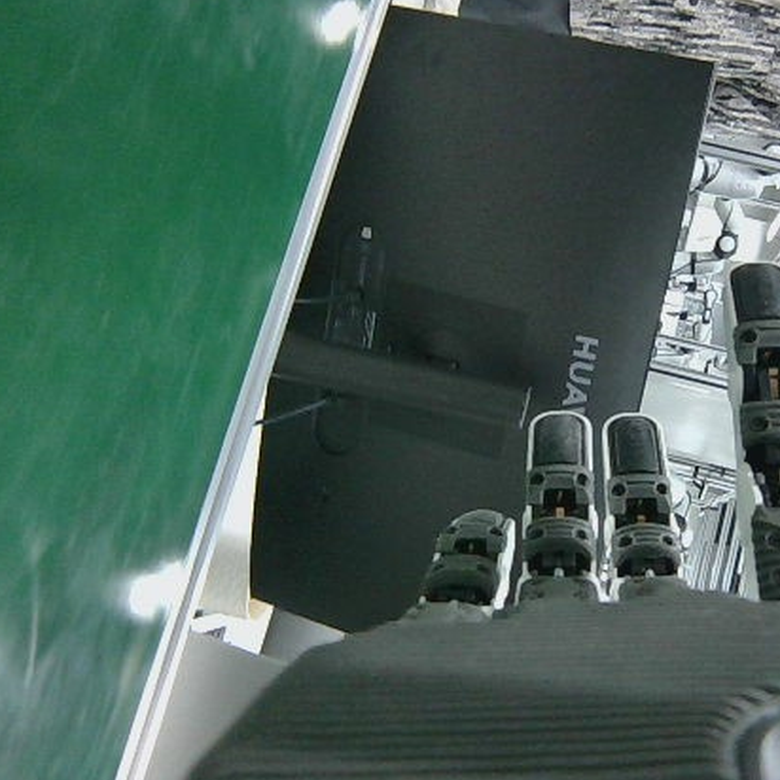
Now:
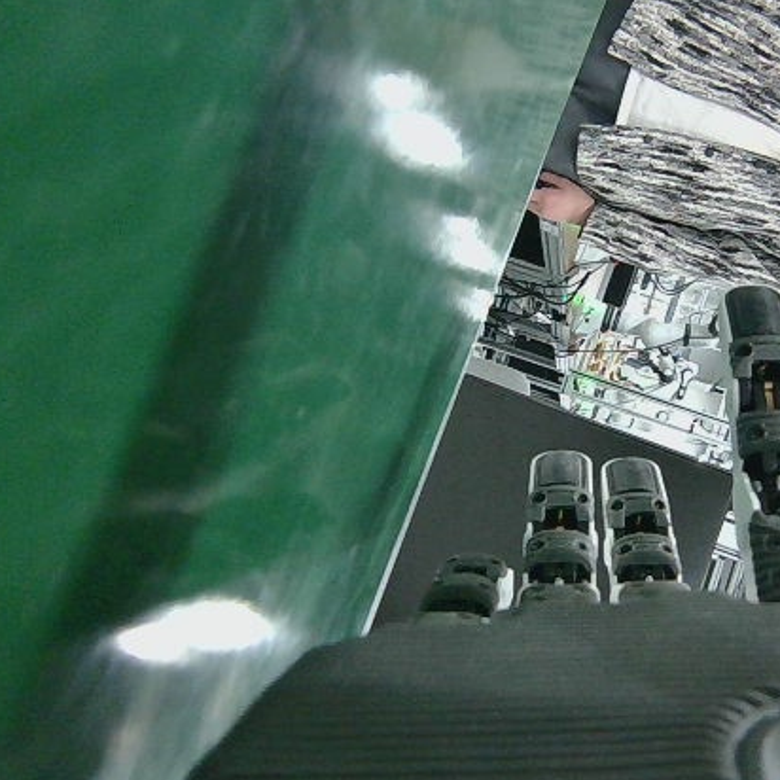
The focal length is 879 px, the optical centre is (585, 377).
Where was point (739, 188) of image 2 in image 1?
[724, 33]
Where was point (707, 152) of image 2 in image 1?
[691, 1]
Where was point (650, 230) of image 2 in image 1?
hidden
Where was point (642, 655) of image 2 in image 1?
on the gripper
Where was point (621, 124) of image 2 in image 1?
out of view
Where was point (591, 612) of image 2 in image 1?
on the gripper
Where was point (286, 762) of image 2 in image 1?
on the gripper
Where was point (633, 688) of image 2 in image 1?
on the gripper
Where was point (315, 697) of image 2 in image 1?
on the gripper
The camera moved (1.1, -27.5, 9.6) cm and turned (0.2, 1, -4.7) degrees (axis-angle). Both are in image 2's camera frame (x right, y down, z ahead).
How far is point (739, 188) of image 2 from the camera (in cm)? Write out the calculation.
In image 1: (724, 33)
Lens distortion: small
Corrected for the turn = (724, 33) rotated by (-0.2, -1, 4.7) degrees = (736, 49)
Disparity in y = 49 - 188 = -139 px
Pixels from centre = 49 - 377 = -328 px
Depth = (focal length * move down - pixels from centre * move ahead) / disparity = (879 * (-27.5) - (-328) * 9.6) / (-139) = (-24172.5 - (-3148.8)) / (-139) = -21023.7 / (-139) = 151.2 cm
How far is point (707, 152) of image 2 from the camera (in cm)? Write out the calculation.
In image 1: (691, 1)
Lens distortion: small
Corrected for the turn = (691, 1) rotated by (-0.2, -1, 4.7) degrees = (706, 15)
Disparity in y = 15 - 152 = -137 px
Pixels from centre = 15 - 377 = -362 px
Depth = (focal length * move down - pixels from centre * move ahead) / disparity = (879 * (-27.5) - (-362) * 9.6) / (-137) = (-24172.5 - (-3475.2)) / (-137) = -20697.3 / (-137) = 151.1 cm
